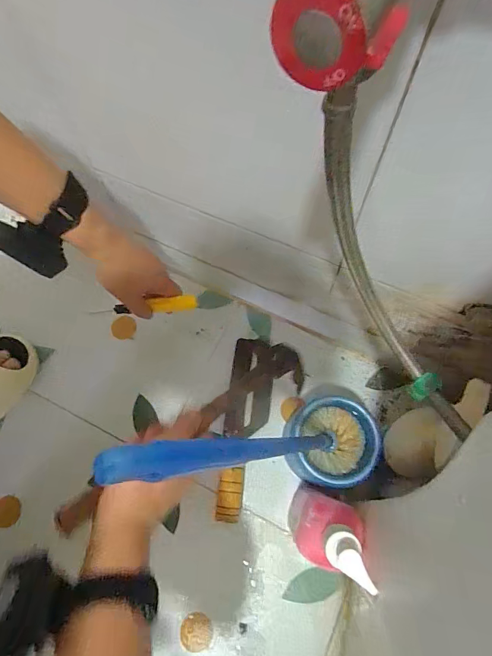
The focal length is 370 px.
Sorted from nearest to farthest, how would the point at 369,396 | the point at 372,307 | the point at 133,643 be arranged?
1. the point at 133,643
2. the point at 372,307
3. the point at 369,396

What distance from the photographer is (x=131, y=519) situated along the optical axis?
28.3 centimetres

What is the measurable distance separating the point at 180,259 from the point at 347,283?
0.877 ft

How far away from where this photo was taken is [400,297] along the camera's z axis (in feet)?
1.298

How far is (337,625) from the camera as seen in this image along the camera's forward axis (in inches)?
17.68

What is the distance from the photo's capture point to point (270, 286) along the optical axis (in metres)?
0.516

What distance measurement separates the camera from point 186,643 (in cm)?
45.2

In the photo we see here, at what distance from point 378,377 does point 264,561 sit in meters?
0.295

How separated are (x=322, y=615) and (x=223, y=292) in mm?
451

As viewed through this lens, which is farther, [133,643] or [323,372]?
[323,372]

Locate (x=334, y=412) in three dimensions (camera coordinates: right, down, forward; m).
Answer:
(0.108, 0.103, 0.454)

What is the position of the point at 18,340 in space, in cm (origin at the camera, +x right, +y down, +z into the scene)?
(-34.3, 1.9, 55.6)

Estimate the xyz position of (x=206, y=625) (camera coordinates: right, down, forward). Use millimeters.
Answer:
(-49, 370, 458)

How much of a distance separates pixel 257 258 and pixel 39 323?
0.422 meters

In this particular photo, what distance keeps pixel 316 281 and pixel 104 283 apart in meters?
0.249

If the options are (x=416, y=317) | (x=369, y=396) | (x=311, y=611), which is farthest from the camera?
(x=369, y=396)

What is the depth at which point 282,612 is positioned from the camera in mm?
458

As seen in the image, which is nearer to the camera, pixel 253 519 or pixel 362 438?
pixel 362 438

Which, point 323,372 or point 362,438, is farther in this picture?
point 323,372

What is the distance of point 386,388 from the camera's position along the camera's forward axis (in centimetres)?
54.2

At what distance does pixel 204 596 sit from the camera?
46.9cm

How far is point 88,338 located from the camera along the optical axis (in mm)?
662

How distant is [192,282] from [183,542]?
37.8 cm
